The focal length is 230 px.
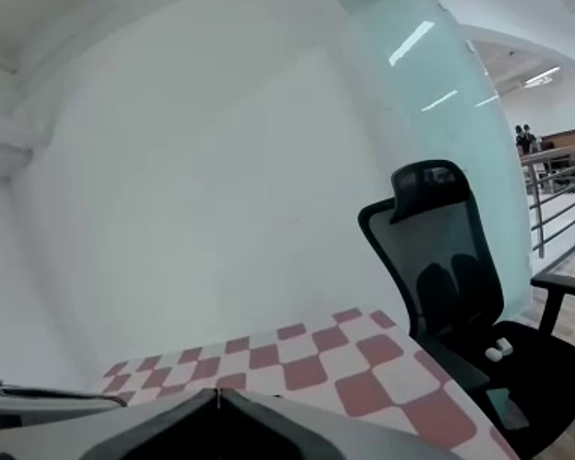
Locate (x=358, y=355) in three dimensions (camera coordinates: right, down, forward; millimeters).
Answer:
(136, 214, 377)

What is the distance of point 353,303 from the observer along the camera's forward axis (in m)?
1.152

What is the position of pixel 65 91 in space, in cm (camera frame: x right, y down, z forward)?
(-127.0, -97.3, 91.9)

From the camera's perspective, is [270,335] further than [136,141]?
No

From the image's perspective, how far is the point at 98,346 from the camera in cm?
94.6

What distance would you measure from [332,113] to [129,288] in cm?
139.0

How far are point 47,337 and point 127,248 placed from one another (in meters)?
0.862

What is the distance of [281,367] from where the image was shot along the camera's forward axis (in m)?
0.388

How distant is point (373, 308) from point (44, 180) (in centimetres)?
176.5

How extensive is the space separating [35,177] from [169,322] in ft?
4.238

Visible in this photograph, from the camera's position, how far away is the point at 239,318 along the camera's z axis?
1.074 metres

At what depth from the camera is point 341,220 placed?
114.7cm

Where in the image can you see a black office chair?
[471, 303]

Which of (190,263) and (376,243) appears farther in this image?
(190,263)

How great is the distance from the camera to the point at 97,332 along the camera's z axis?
3.107ft

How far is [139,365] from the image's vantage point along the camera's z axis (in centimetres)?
48.0

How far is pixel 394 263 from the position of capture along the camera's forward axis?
0.803m
